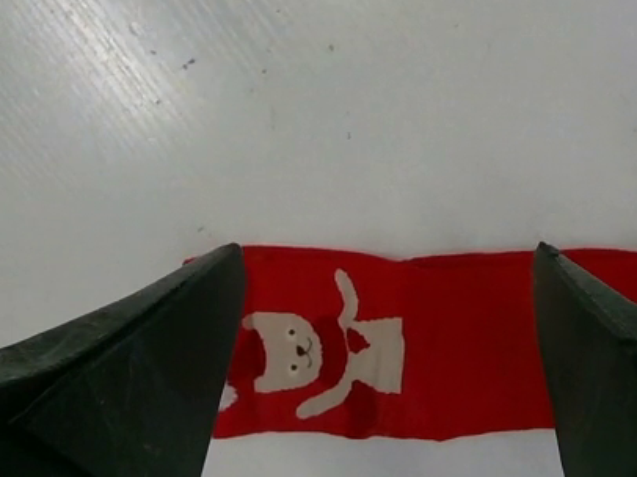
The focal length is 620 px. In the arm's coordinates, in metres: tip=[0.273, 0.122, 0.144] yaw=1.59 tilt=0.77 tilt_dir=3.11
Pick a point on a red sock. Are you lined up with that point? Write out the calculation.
Red sock: at (358, 344)
Spot straight below the gripper: (384, 194)
Gap right in the image ~ -0.012 m
Gap up in the image ~ -0.066 m
Image right, in the arm's axes = (cos(yaw), sin(yaw)) = (cos(1.59), sin(1.59)) = (-0.019, 1.000)
Image up, in the arm's axes = (-sin(yaw), cos(yaw)) = (-1.000, -0.019)
Move = gap right * image right + gap up * image up = -0.012 * (-0.019, 1.000) + (-0.066) * (-1.000, -0.019) = (0.066, -0.011) m
Goal = tip + move = (0.273, 0.122) + (0.066, -0.011) = (0.339, 0.111) m
Length of the move = sqrt(0.066**2 + (-0.011)**2) = 0.067 m
Lined up (within 0.02 m)? 0.067 >= 0.02, so no
